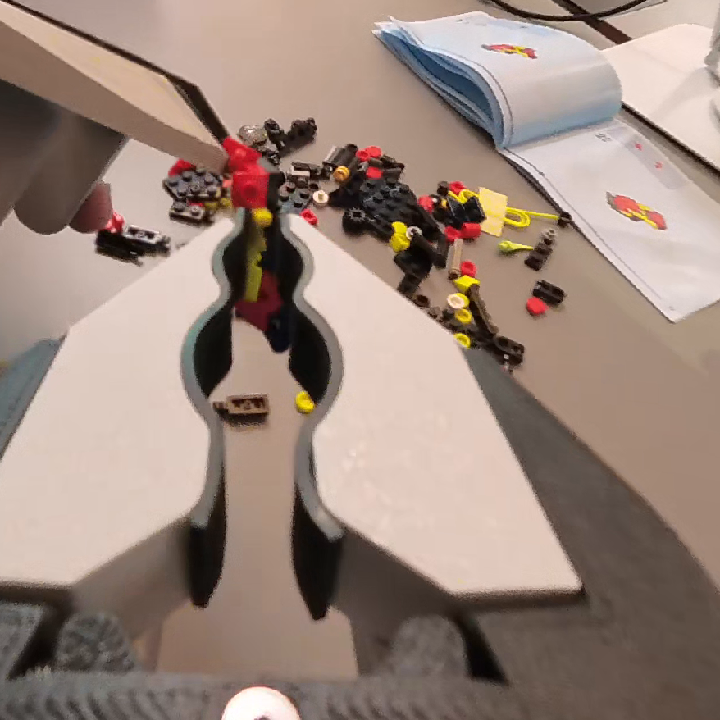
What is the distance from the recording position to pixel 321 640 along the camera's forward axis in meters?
0.225

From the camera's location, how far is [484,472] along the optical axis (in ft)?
0.265

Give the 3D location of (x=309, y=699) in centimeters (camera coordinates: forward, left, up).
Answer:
(5.6, 0.5, -2.6)

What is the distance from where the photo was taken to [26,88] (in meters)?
0.134

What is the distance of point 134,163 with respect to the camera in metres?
0.317

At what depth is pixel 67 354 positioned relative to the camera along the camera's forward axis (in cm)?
8.8

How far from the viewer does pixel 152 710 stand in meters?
0.053

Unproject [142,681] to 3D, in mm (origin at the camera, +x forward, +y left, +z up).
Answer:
(55, 18, -25)

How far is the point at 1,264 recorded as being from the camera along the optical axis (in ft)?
0.868

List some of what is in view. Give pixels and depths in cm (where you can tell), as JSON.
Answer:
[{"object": "open instruction booklet", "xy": [586, 137], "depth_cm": 41.9}, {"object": "assembly", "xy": [256, 277]}]

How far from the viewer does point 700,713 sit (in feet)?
0.209
